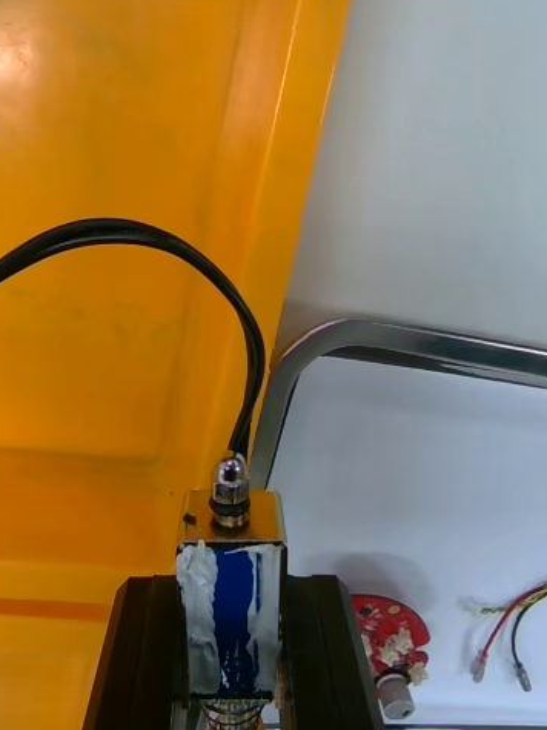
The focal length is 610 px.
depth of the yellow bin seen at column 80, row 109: 21 centimetres
